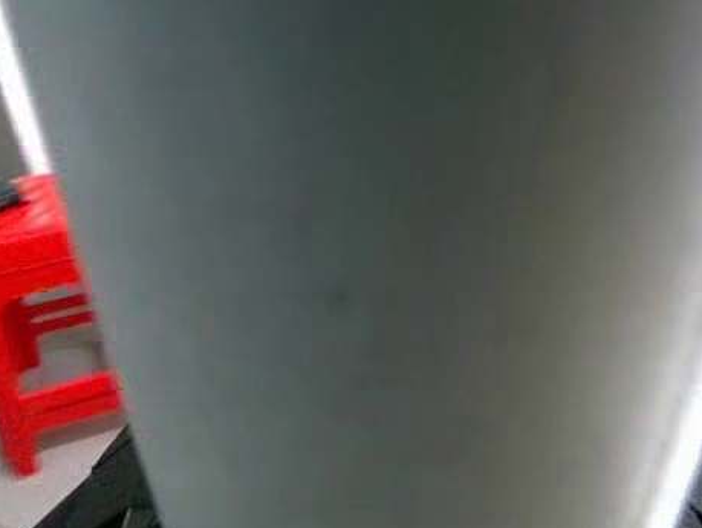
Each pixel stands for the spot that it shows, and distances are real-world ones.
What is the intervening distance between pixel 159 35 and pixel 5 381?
1.041m

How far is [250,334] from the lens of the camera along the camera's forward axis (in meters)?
0.045

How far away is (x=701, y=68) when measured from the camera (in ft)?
0.123

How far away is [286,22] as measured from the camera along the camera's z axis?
0.113ft

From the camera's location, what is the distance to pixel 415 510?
0.053m

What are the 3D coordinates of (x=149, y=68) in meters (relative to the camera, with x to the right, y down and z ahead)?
(-0.013, -0.012, 0.037)

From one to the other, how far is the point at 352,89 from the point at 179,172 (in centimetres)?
1.3

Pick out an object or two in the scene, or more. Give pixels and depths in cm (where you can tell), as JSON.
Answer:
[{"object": "red stool", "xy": [20, 316]}, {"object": "leg", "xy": [406, 268], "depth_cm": 4.1}]

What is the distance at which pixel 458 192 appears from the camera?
0.126 ft

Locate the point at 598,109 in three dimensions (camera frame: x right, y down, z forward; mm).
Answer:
(14, -9, 37)

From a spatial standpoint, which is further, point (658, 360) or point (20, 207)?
point (20, 207)

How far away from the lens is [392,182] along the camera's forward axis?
0.038 metres

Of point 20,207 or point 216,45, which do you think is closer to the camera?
point 216,45

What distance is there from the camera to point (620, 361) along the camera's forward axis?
0.155 ft

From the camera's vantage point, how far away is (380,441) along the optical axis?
0.161ft

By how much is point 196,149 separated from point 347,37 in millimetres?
12

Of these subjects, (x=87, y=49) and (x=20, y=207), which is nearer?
(x=87, y=49)
